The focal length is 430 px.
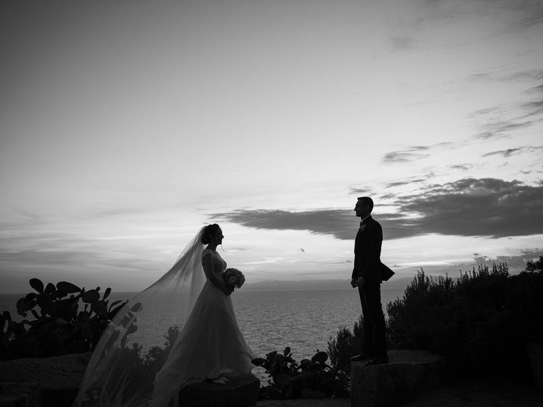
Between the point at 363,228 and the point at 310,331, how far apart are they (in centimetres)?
4381

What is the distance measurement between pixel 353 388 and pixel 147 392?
12.6ft

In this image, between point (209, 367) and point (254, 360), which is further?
point (254, 360)

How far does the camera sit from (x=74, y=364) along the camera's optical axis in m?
8.66

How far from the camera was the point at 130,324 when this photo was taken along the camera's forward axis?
7.88 metres

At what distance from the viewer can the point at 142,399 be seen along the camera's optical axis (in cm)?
775

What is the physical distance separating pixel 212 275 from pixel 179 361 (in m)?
1.65

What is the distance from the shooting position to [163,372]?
7.72m

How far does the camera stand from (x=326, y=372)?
10158 mm

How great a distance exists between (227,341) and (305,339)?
34.2 meters

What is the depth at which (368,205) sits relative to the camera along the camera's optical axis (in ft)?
27.2

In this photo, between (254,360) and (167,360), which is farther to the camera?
(254,360)

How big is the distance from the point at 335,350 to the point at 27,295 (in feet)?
27.5

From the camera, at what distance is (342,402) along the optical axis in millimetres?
9108

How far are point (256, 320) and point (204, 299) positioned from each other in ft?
210

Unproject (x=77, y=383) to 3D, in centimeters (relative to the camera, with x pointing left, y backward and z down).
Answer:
(354, -788, 329)

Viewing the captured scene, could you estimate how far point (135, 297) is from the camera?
27.3 ft

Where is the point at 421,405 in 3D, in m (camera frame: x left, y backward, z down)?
(-2.59, -7.34, 3.49)

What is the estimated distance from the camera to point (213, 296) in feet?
27.4

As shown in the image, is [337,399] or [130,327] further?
[337,399]

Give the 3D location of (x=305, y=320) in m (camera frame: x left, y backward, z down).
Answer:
(-5.58, -69.35, 19.09)
